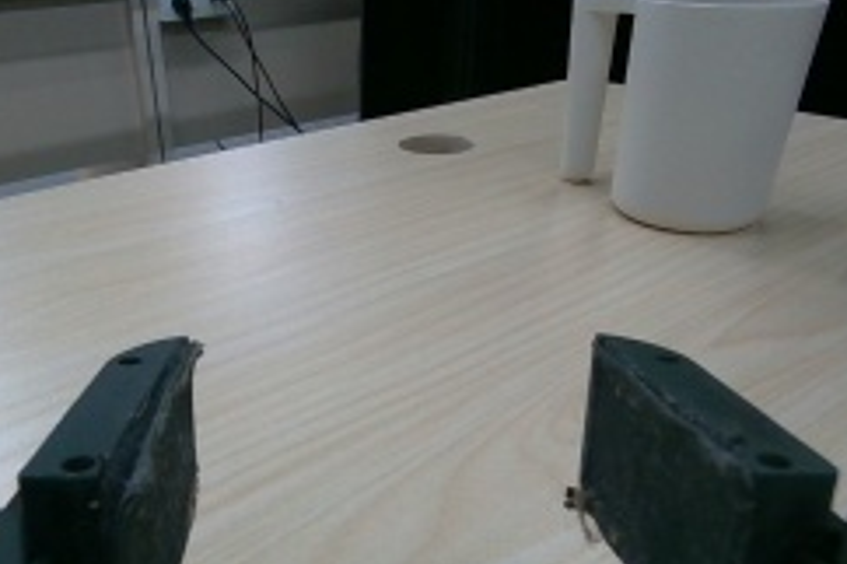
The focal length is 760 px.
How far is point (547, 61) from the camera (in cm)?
127.6
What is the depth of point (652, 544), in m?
0.09
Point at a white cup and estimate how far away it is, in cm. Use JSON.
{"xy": [722, 40], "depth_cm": 30.2}
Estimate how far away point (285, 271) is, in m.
0.32
